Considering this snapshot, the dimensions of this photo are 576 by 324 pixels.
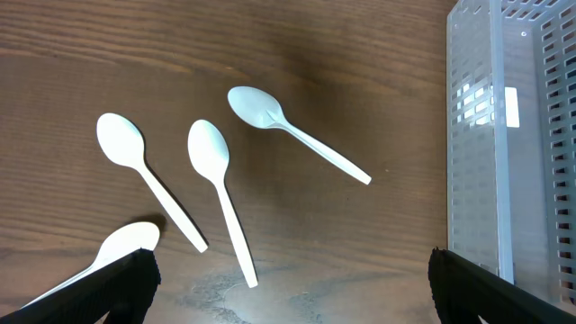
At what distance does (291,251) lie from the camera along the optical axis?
0.278m

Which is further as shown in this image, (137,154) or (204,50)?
(204,50)

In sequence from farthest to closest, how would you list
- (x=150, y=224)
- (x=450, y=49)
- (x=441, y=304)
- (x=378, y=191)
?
(x=450, y=49) > (x=378, y=191) > (x=150, y=224) > (x=441, y=304)

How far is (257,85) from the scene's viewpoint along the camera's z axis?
30.4cm

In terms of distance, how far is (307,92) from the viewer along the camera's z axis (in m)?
0.305

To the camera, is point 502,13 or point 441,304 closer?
point 441,304

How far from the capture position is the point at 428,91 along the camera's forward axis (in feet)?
1.030

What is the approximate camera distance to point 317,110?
303 mm

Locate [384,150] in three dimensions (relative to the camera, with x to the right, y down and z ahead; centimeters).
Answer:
(9.7, -1.2, 30.0)

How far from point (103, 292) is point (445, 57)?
1.196 feet

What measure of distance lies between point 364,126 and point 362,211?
87mm

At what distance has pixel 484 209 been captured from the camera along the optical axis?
23.3 centimetres

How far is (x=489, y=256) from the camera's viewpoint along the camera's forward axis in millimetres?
222

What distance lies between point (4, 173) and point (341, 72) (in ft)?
1.130

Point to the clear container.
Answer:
(504, 136)

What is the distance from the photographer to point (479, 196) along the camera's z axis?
24.4 cm

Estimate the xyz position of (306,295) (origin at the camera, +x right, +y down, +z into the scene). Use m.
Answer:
(0.015, 0.124, 0.272)

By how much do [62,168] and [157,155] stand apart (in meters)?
0.090
